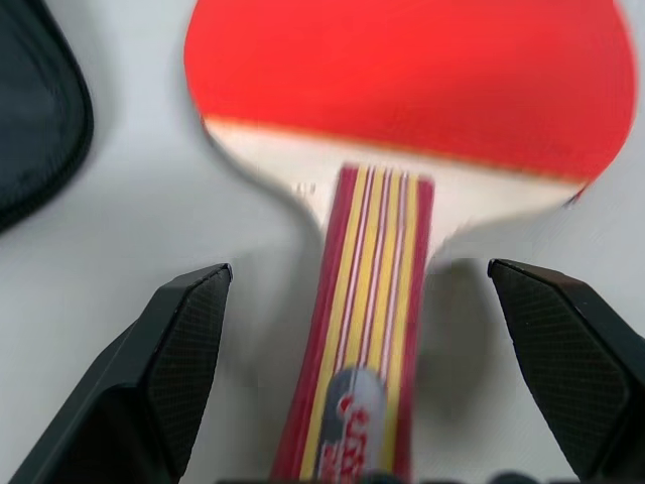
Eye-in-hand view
[request] which one is more distant pixel (606, 380) or pixel (338, 211)
Answer in a sentence.
[reply] Pixel (338, 211) is deeper.
[request] Guess how far pixel (356, 120) is from the lens. Answer in a sentence.
[reply] I'd estimate 11.5 cm.
[request] pixel (546, 175) vs pixel (299, 439), which is further away
Answer in a sentence.
[reply] Pixel (546, 175) is further.
[request] Measure the straight-line distance from pixel (546, 175) to pixel (412, 238). Answer in a sentence.
[reply] It's about 5.1 cm.
[request] Tell me: pixel (343, 429) or pixel (412, 238), which is nearer the camera? Tell me briefly.
[reply] Looks like pixel (343, 429).
[request] Distance between pixel (356, 120) and pixel (299, 439) please
Tell me briefly.
[reply] Straight line: 8.4 cm.
